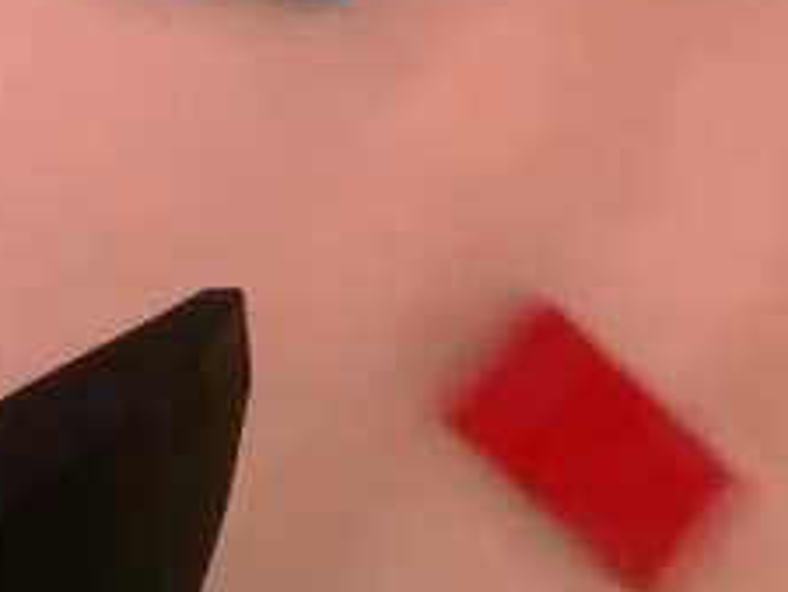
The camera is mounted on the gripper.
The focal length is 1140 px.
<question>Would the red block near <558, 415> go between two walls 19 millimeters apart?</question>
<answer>No.</answer>
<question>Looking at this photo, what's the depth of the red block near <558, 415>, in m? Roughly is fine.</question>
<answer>Roughly 0.25 meters.</answer>
